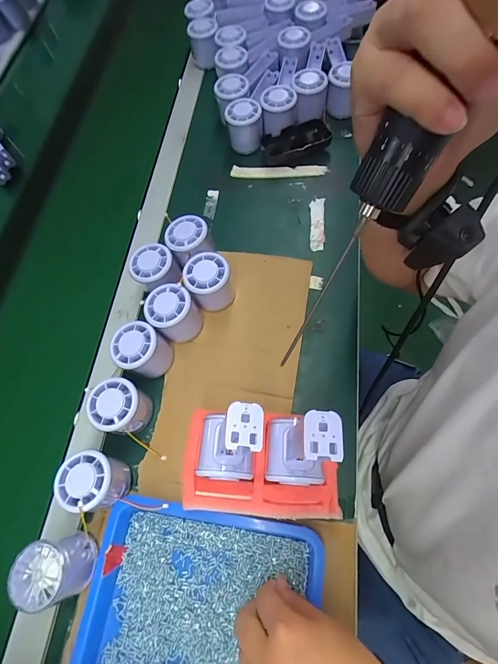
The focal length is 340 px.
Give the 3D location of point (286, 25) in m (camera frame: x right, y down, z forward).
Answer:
(0.062, -0.507, 0.557)

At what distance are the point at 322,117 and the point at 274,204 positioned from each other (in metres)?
0.178

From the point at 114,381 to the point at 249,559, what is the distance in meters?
0.233

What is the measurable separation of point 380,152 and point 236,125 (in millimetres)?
404

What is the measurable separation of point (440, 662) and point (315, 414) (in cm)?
49.8

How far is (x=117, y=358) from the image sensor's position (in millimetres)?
381

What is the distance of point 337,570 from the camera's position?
0.354 m

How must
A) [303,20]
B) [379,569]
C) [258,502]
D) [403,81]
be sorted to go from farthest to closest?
1. [303,20]
2. [379,569]
3. [258,502]
4. [403,81]

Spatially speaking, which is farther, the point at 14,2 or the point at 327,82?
the point at 14,2

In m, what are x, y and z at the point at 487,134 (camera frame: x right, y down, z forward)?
(0.133, -0.110, 0.188)

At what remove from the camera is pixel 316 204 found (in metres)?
0.502

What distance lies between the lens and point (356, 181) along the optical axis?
0.182m

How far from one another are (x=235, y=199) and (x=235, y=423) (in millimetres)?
397

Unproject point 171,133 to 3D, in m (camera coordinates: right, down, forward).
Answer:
(-0.134, -0.347, 0.587)

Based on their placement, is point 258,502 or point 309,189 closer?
point 258,502

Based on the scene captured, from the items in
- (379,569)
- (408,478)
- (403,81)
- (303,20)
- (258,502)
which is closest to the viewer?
(403,81)

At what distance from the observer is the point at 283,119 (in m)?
0.518

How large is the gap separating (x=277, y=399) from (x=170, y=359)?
0.472 feet

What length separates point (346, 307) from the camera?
1.406 ft

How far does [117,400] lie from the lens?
1.200ft

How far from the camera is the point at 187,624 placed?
0.327 meters

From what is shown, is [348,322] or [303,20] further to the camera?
[303,20]

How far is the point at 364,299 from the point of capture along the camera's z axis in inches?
19.23
